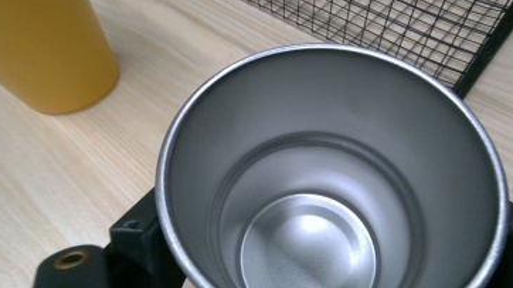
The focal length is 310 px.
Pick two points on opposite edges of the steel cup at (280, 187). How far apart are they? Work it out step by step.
True span ~ 7.5 cm
Edge pixels: (156, 187), (505, 187)
Apparent span = 505 - 156 = 349 px
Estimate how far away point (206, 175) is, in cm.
8.9
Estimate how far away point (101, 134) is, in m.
0.181
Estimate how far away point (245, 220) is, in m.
0.121
